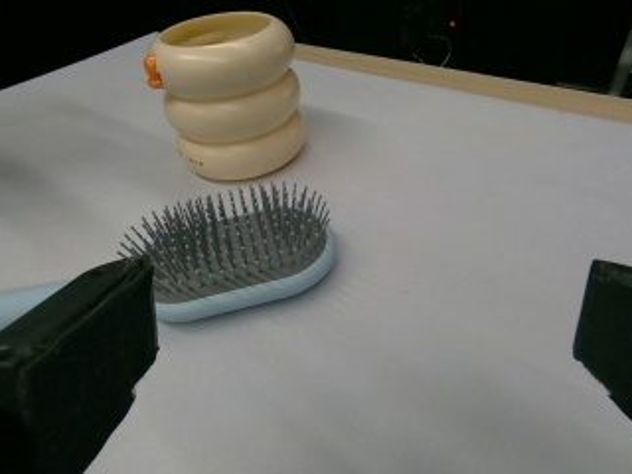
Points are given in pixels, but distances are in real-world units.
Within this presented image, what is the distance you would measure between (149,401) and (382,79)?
1.229 feet

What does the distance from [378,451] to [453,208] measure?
0.536 ft

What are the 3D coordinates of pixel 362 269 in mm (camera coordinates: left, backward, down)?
(-27, -248, 19)

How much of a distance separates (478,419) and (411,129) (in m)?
0.25

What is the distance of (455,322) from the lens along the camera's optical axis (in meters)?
0.21

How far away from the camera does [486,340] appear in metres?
0.20

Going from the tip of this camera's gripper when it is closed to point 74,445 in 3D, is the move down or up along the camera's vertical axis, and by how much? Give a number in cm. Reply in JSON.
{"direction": "down", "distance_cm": 2.4}

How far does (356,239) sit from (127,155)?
0.783ft

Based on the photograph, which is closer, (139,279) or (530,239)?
(139,279)

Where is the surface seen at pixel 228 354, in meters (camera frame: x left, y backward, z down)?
(0.044, -0.215, 0.059)

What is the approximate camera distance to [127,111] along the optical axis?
457 millimetres

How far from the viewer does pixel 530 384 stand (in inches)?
7.28

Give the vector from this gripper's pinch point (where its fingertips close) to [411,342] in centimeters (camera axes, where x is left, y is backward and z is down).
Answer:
(-3.6, -9.5, 4.5)

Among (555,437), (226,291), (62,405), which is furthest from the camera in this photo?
(226,291)

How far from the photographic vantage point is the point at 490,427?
0.569ft

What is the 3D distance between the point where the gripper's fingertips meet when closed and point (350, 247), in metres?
0.15

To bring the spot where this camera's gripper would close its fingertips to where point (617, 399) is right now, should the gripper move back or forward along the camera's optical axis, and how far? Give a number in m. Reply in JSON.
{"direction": "back", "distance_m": 0.036}

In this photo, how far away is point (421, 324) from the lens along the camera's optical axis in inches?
8.46

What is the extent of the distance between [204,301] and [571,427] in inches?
6.84

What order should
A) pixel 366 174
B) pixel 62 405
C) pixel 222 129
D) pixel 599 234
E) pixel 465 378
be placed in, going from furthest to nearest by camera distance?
pixel 366 174 > pixel 222 129 > pixel 599 234 > pixel 465 378 > pixel 62 405

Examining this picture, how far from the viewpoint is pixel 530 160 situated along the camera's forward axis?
30.9 centimetres

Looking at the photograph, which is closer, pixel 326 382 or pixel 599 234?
pixel 326 382

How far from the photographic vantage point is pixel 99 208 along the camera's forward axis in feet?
1.07

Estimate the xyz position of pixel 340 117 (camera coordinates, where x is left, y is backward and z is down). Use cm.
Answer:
(-2.3, -39.4, -11.0)

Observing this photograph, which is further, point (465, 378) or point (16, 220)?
point (16, 220)

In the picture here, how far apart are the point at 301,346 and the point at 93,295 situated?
15.4 centimetres

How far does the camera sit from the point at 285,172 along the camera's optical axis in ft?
1.09
